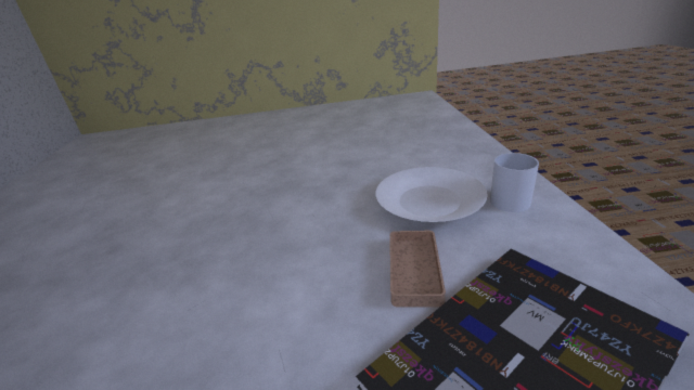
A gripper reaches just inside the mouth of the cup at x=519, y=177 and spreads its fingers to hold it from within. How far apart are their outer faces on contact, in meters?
0.046 m.
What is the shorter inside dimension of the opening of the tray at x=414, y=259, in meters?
0.046 m.
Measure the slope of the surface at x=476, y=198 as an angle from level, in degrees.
25 degrees.
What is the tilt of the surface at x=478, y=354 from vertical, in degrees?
90 degrees.
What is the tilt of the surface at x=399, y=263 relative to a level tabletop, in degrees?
0 degrees.
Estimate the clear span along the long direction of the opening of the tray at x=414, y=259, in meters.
0.095 m.
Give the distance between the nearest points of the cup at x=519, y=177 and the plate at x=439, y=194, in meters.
0.007 m.
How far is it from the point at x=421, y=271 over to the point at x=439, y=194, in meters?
0.155 m.
